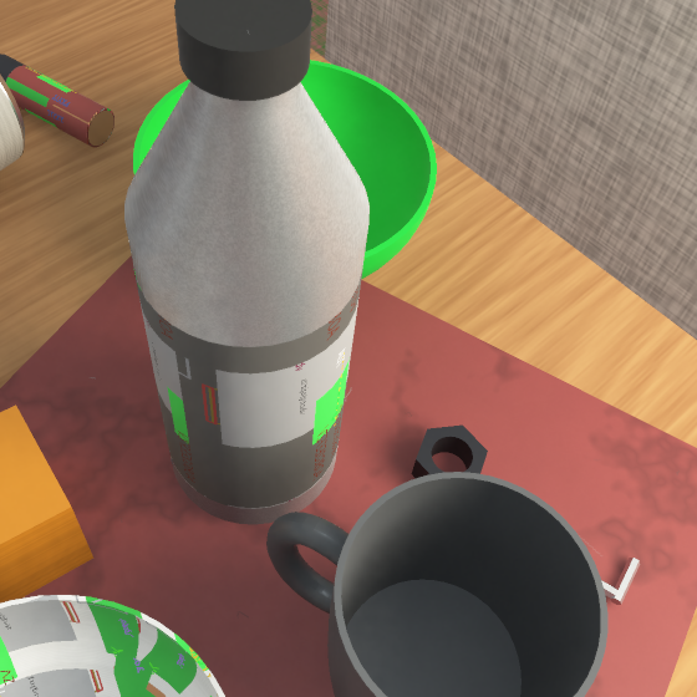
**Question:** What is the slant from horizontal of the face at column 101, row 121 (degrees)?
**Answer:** 89

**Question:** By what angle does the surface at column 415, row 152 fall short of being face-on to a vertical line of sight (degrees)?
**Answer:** 76

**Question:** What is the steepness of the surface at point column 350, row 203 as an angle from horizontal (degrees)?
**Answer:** 63

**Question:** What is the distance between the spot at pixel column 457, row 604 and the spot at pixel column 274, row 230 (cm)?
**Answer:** 17.5

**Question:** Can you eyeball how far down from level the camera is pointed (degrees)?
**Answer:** 55

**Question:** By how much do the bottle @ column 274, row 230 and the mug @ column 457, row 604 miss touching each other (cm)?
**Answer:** 2.1

